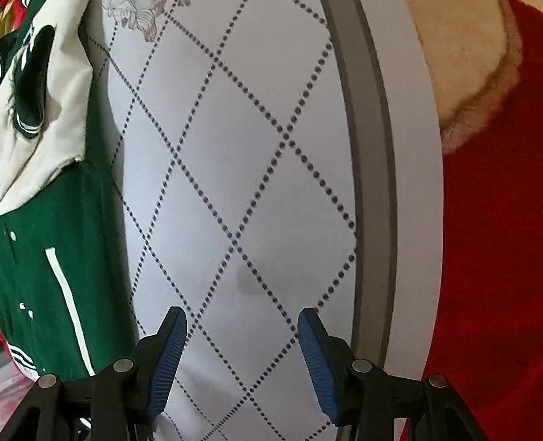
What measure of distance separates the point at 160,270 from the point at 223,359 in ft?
0.22

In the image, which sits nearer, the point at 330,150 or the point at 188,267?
the point at 330,150

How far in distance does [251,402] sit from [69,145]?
21.8cm

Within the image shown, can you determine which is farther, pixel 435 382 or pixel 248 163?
pixel 248 163

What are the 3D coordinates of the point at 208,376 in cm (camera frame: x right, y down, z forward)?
(-4.0, 10.3, 15.1)

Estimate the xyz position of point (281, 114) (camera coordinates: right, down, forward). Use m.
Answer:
(0.005, -0.044, 0.106)

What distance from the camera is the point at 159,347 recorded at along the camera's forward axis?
0.08 metres

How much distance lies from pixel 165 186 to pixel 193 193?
0.067ft

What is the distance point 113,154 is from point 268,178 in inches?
4.49

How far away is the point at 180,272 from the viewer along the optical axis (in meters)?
0.14

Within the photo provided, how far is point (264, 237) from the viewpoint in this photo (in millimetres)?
119

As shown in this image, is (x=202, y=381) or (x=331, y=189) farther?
(x=202, y=381)

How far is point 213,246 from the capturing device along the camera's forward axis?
0.13 metres

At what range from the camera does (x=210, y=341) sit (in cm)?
14.4

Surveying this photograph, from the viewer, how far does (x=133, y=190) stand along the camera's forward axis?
0.15 m

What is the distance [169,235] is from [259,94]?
0.09 meters

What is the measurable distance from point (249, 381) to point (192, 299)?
0.06 metres

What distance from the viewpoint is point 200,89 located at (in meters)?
0.12

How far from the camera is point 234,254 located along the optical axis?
12.8 cm

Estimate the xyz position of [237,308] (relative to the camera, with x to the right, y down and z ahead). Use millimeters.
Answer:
(-17, 46, 133)

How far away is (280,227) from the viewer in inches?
4.54

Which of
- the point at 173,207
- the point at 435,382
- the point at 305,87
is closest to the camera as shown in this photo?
the point at 435,382

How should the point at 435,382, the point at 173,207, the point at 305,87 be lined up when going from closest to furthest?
the point at 435,382 < the point at 305,87 < the point at 173,207
